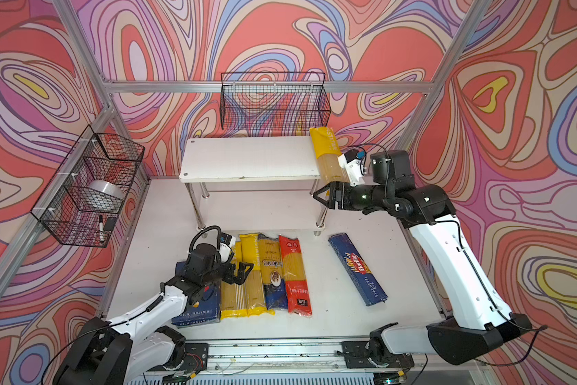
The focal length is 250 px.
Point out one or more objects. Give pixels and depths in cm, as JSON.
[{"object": "blue Barilla rigatoni box", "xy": [206, 308], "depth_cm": 77.3}, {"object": "blue Ankara spaghetti bag", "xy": [273, 264], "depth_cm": 91.3}, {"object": "white two-tier shelf", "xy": [284, 159], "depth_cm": 80.2}, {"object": "silver tape roll", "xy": [105, 189], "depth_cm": 74.8}]
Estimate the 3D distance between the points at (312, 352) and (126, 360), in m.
0.549
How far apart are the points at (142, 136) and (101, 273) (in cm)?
57.4
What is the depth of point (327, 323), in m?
0.822
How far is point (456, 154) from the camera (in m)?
0.837
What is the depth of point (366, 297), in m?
0.838
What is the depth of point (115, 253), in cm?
101.3
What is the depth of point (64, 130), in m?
0.740
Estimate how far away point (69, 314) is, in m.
0.747
